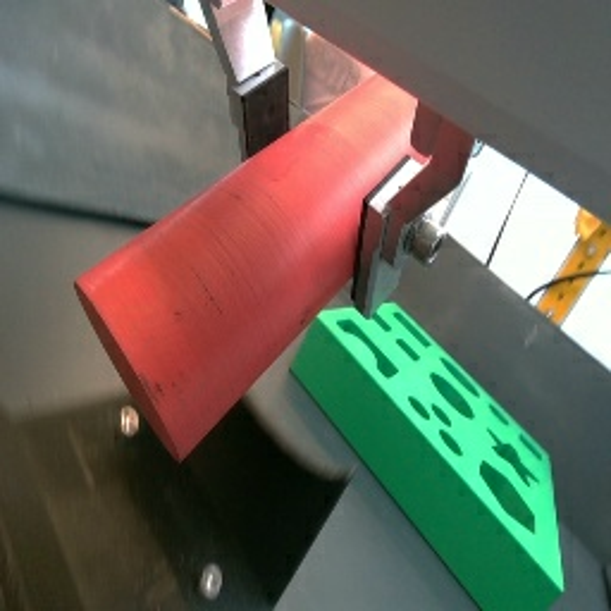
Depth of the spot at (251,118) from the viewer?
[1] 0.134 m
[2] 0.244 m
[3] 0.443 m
1
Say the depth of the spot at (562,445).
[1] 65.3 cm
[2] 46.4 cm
2
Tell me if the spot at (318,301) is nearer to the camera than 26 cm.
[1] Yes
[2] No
1
